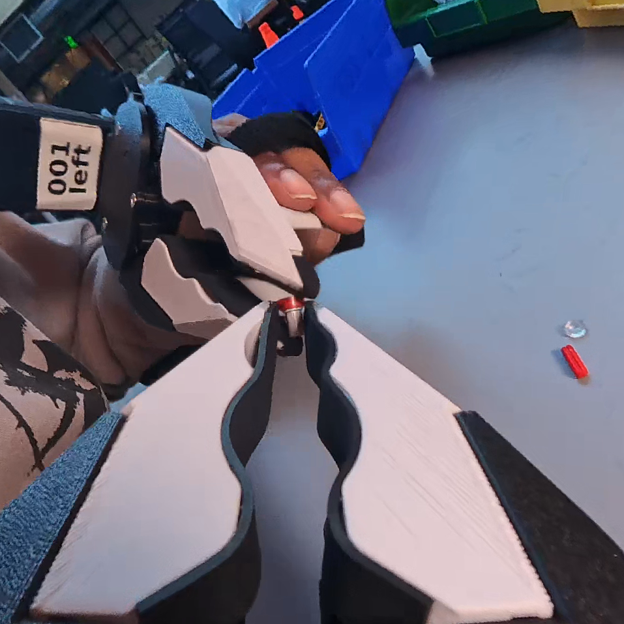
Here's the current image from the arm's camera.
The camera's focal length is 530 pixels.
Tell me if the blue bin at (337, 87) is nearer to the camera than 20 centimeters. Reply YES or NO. NO
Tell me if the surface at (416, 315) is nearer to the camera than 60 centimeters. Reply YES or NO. YES
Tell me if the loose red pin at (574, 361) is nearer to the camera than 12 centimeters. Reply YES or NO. NO
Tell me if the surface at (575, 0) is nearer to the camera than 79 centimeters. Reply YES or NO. YES
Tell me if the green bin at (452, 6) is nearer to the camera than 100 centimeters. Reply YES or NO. YES
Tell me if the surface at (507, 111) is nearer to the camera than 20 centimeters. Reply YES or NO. NO
